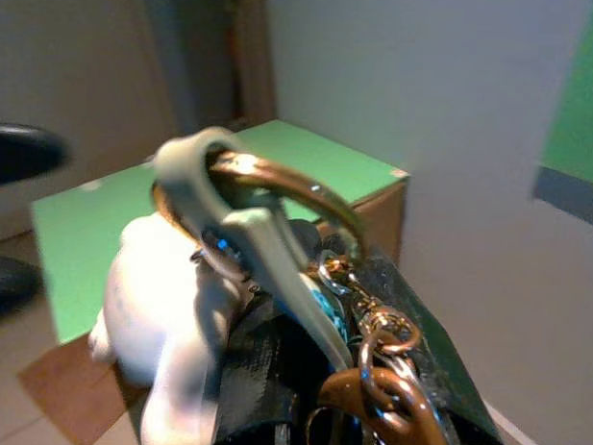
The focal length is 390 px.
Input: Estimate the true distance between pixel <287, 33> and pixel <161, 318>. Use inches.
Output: 33.1 inches
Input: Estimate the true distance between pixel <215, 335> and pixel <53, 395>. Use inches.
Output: 45.8 inches
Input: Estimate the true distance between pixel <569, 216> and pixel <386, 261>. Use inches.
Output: 18.4 inches
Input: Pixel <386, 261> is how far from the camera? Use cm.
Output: 7.4 centimeters
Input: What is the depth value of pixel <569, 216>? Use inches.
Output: 17.3 inches
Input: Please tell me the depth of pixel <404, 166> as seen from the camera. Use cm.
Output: 64.6 centimeters
